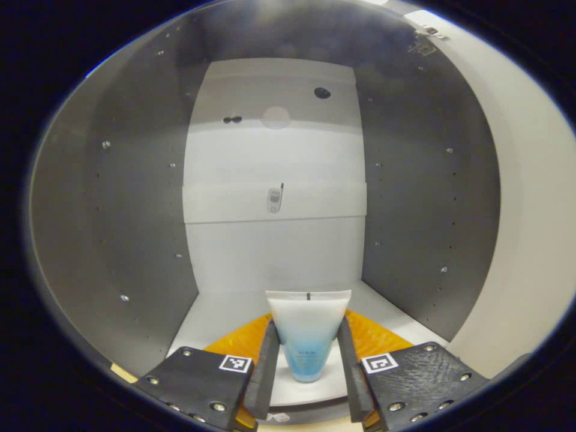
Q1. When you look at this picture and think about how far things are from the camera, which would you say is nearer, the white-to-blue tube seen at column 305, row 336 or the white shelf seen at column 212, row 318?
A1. the white-to-blue tube

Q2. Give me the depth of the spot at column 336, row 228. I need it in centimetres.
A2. 37.3 cm

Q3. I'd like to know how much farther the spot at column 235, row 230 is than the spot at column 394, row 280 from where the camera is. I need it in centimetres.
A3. 6.6 cm

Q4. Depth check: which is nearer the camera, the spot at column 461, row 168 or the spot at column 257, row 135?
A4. the spot at column 461, row 168

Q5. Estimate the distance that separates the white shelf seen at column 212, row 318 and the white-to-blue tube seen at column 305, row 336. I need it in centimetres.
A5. 24.3 cm

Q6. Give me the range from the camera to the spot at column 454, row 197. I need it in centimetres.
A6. 16.0 cm

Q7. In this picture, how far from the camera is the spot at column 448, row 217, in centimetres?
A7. 17.2 cm

